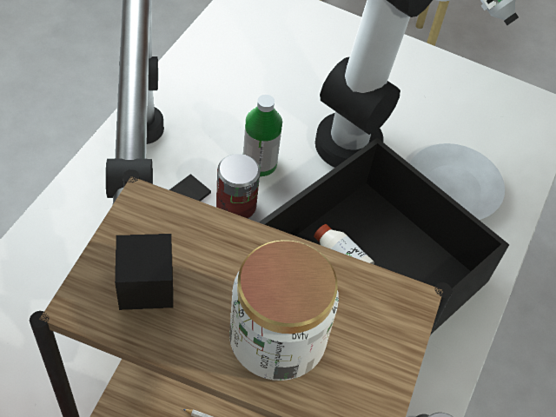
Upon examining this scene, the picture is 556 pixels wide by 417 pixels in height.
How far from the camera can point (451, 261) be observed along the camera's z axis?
1440 millimetres

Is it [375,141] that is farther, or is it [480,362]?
[375,141]

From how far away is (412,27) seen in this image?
9.573ft

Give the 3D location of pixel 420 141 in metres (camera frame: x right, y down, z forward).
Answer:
(0.284, -0.135, 1.608)

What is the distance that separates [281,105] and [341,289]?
0.957 m

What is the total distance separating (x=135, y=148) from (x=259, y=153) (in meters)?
0.314

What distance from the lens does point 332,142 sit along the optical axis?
153.9cm

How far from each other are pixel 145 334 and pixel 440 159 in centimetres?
101.3

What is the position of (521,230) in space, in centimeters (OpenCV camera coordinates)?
(45.4, 4.1, 149.8)

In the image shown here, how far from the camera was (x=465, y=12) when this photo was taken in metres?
2.991

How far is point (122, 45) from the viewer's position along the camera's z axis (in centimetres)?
130.0

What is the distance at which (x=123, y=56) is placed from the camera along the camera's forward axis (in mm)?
1287

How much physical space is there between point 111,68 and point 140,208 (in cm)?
201.9

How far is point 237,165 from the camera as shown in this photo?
139.1cm

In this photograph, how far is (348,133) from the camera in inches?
58.96

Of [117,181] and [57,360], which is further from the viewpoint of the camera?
[117,181]
